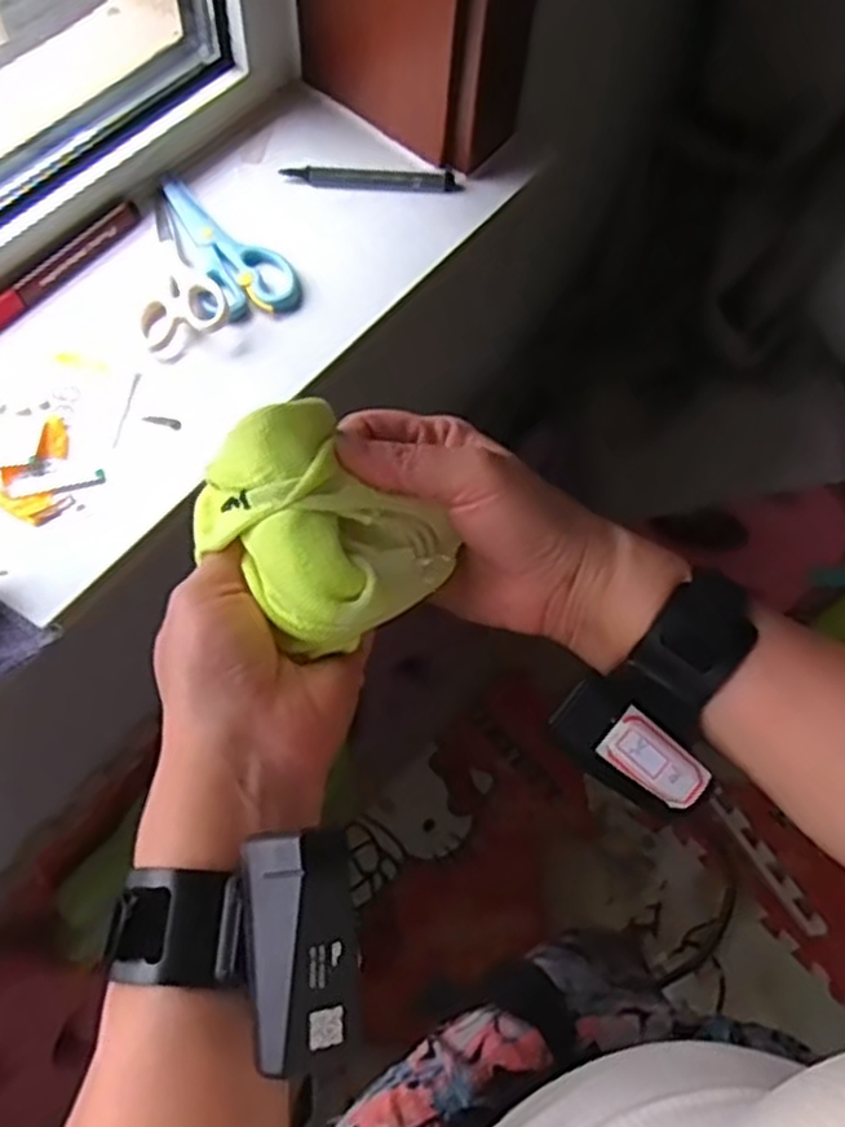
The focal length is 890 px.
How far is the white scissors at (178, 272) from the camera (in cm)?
55.2
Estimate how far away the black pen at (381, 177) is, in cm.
59.8
